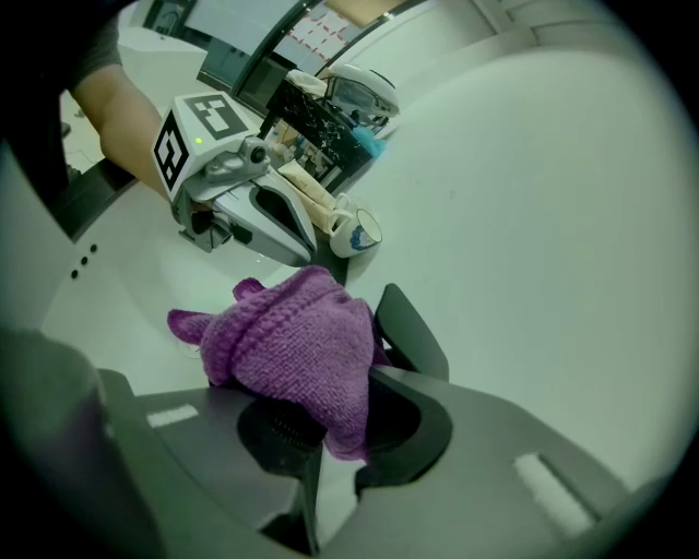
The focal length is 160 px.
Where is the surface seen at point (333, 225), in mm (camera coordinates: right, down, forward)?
(-40, -123, 372)

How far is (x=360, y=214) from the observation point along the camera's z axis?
0.308 meters

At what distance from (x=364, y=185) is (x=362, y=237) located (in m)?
0.419

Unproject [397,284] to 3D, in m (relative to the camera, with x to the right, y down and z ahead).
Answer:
(0.071, 0.009, 0.250)

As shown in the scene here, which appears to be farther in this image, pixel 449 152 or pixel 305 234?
pixel 449 152

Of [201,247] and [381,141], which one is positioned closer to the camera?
[201,247]

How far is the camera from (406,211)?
319 millimetres

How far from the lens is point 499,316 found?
0.129 metres

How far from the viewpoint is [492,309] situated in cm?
13.7

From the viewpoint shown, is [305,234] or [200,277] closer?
[305,234]

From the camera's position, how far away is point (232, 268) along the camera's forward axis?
303 millimetres

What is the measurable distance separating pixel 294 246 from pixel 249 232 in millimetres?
42

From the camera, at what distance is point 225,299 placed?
0.900ft

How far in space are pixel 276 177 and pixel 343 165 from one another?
676 mm

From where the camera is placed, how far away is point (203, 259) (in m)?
0.270

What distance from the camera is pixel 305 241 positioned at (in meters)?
0.162

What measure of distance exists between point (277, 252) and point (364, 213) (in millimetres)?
226

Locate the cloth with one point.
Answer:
[297, 347]
